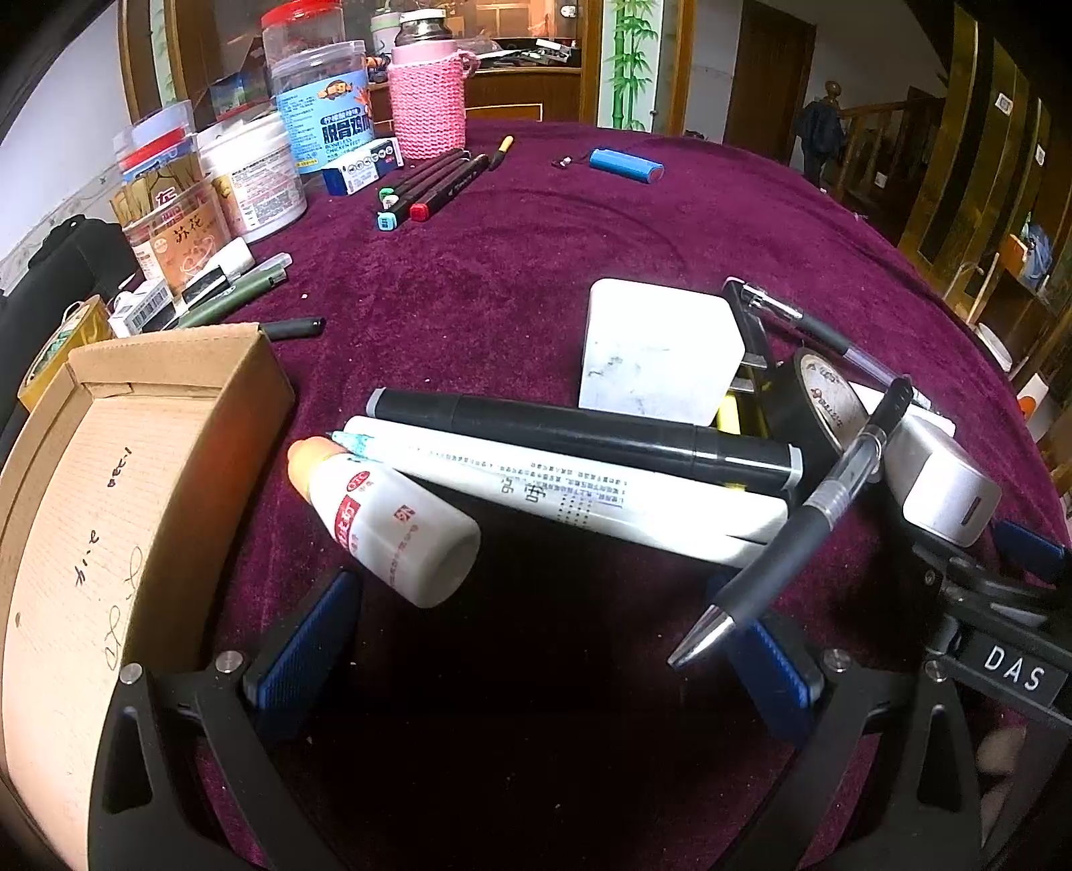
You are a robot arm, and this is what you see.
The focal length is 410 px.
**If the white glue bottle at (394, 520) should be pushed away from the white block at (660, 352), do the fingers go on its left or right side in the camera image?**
Right.

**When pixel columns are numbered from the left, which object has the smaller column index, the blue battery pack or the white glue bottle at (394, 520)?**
The white glue bottle.

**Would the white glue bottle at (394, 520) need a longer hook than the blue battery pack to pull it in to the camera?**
No.

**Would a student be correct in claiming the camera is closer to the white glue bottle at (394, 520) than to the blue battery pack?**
Yes.

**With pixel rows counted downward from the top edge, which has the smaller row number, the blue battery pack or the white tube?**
The blue battery pack.

